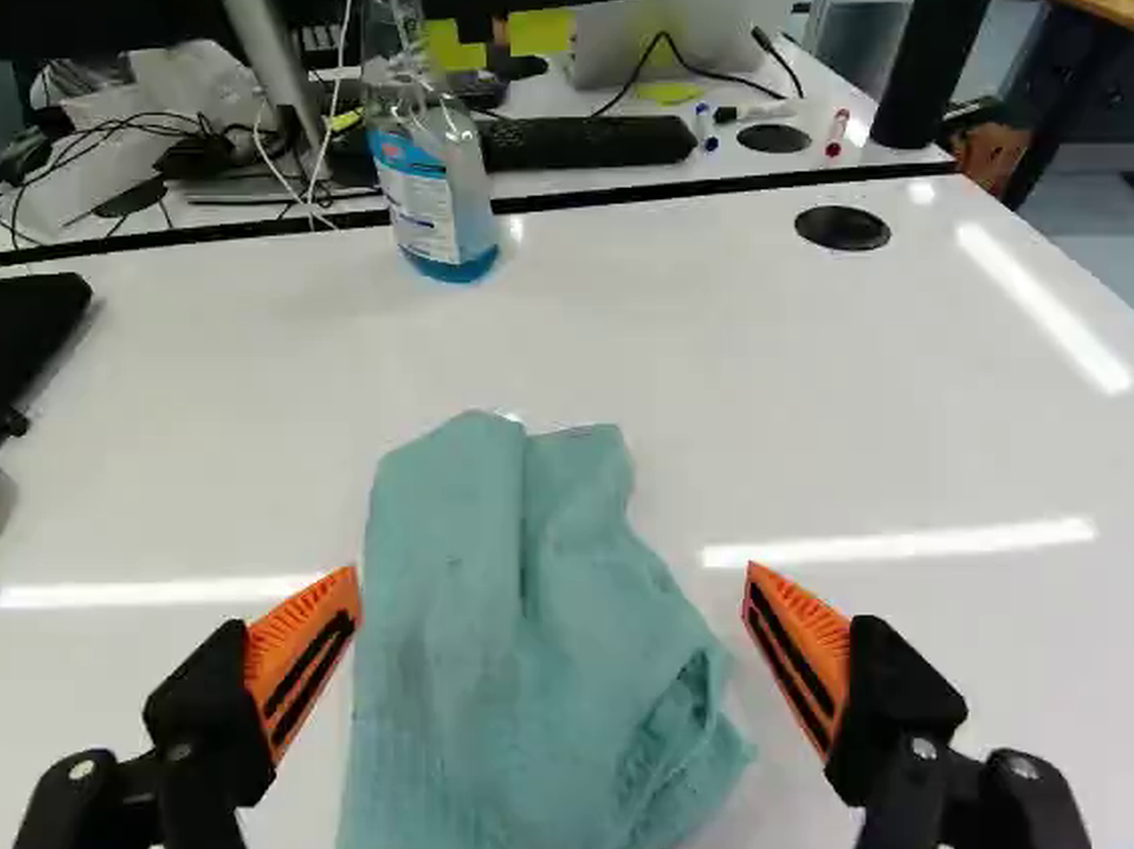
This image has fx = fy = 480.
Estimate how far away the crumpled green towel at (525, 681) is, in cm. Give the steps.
True span: about 16.9 cm
Edge pixels: (353, 666), (725, 700)
Span in the image = sqrt((725 - 353)^2 + (700 - 666)^2) = 374 px
Distance from the camera = focal length * true span / span in the image = 480 * 16.9 / 374 = 21.7 cm
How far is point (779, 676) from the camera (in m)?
0.15
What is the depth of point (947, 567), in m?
0.27
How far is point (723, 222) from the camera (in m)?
0.51
